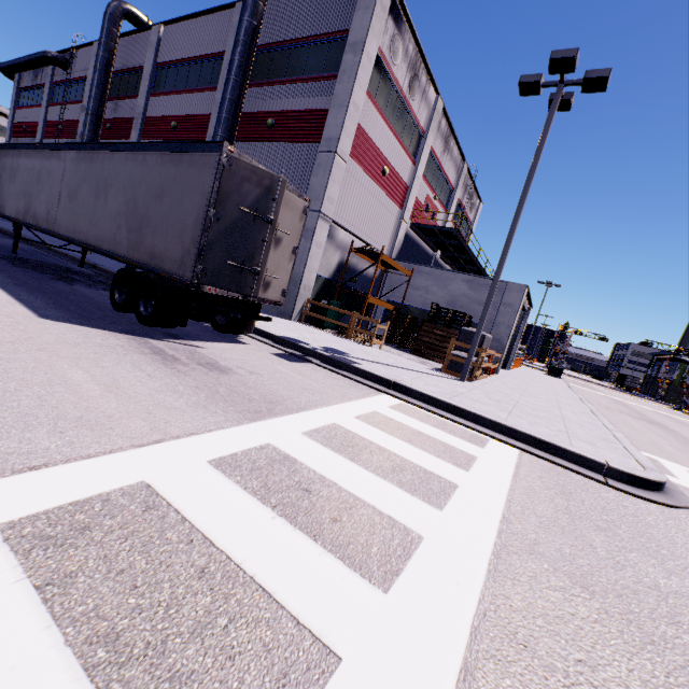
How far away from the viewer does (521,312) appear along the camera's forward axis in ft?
79.6

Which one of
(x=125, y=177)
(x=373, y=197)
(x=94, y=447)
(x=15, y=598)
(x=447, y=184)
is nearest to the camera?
(x=15, y=598)

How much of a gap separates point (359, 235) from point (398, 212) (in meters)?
4.57

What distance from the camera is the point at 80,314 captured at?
7059 millimetres

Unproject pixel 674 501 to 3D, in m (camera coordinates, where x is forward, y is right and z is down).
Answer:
(5.82, 5.58, 2.65)

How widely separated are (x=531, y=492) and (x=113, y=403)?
5.27 m

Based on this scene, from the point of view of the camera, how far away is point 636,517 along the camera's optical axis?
15.8 feet

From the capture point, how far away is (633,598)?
2967 mm

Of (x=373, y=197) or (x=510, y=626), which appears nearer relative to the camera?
(x=510, y=626)

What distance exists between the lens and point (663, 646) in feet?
8.20

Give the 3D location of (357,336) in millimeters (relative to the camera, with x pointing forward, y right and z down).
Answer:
(16578, 648, -389)

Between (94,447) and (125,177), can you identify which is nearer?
(94,447)

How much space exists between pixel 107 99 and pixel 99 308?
23480mm

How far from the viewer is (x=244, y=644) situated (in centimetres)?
170

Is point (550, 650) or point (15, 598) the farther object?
point (550, 650)

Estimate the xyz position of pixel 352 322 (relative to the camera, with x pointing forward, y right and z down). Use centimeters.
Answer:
(1473, 35, -94)

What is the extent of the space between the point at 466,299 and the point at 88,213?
56.8 ft

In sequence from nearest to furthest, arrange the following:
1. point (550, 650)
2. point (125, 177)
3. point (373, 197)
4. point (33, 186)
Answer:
point (550, 650)
point (125, 177)
point (33, 186)
point (373, 197)

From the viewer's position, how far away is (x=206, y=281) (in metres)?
6.97

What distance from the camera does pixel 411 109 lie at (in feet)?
62.2

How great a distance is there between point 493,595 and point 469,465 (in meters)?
2.54

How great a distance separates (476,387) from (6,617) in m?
11.4

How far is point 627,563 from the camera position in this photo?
3.50 metres
